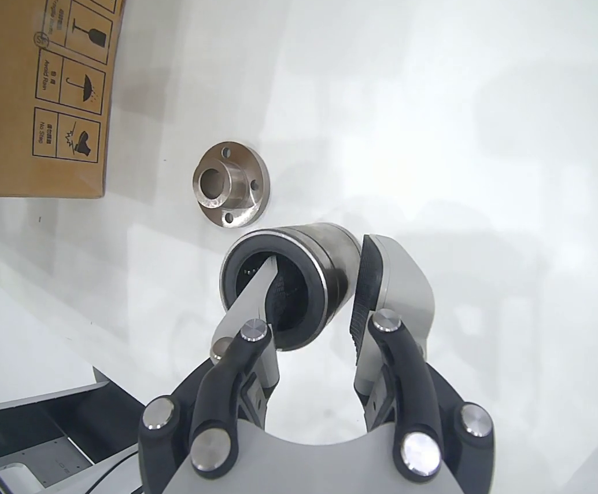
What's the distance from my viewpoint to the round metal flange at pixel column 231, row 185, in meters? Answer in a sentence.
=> The round metal flange at pixel column 231, row 185 sits about 0.174 metres away.
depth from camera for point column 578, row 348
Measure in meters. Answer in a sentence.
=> Point column 578, row 348 sits about 0.128 metres away.
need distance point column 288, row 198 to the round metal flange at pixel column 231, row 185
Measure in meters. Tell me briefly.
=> Looks like 0.036 metres.
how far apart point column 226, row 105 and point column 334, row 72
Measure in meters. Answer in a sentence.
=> The distance is about 0.077 metres.
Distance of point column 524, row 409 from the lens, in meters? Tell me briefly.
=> Roughly 0.143 metres.
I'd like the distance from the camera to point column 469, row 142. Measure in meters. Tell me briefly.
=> Close to 0.135 metres.
